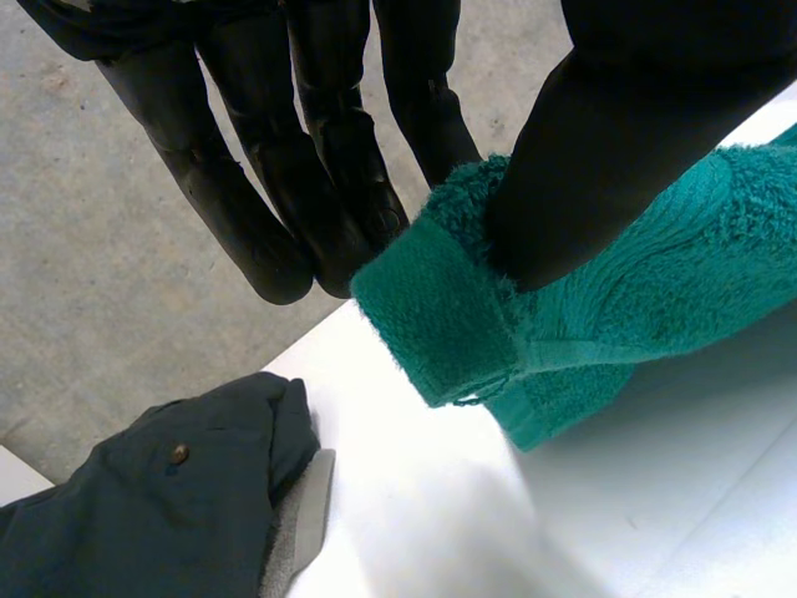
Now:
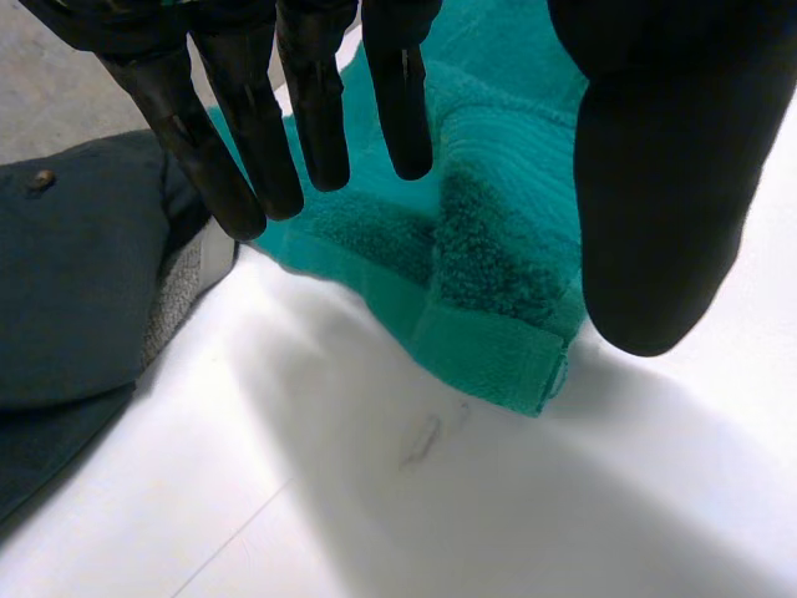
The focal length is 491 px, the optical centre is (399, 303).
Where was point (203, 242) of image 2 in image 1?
[298, 525]
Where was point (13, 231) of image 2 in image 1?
[154, 516]
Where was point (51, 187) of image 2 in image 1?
[185, 461]
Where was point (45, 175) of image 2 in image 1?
[182, 449]
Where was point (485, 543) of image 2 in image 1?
out of view
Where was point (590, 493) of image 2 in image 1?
out of view
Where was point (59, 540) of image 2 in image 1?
out of view
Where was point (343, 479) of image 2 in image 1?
out of view
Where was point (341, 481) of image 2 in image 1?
out of view
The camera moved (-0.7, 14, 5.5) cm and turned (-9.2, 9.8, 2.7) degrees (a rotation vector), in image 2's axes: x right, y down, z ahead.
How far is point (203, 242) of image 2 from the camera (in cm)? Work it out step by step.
In image 1: (298, 525)
Lens distortion: small
Corrected for the turn = (298, 525) rotated by (9.2, -9.8, -2.7) degrees = (224, 450)
Parallax in y = 450 − 242 = 208 px
Pixels from centre = 450 − 303 = 147 px
Depth = (focal length × move down − pixels from centre × move ahead) / parallax = (491 × 14 − 147 × 5.5) / 208 = (6874 − 808.5) / 208 = 6065.5 / 208 = 29.2 cm
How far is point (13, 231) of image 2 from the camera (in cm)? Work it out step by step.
In image 1: (154, 516)
Lens distortion: small
Corrected for the turn = (154, 516) rotated by (9.2, -9.8, -2.7) degrees = (67, 458)
Parallax in y = 458 − 231 = 227 px
Pixels from centre = 458 − 303 = 155 px
Depth = (focal length × move down − pixels from centre × move ahead) / parallax = (491 × 14 − 155 × 5.5) / 227 = (6874 − 852.5) / 227 = 6021.5 / 227 = 26.5 cm
